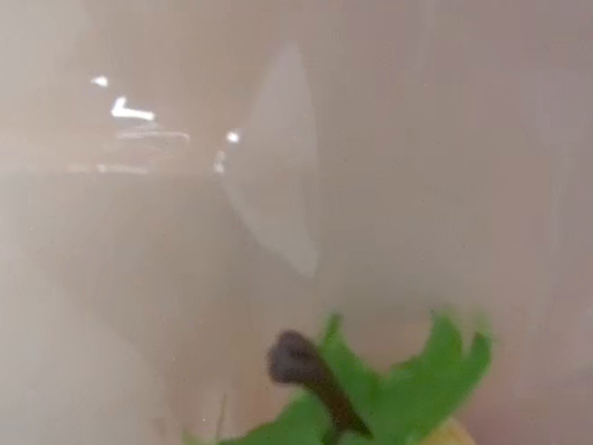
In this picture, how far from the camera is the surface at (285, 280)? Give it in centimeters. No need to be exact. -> 8 cm.
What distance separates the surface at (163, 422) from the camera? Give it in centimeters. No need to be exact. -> 9 cm.
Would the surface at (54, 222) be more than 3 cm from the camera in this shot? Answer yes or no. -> Yes.
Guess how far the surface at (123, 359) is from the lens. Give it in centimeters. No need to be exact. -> 8 cm.
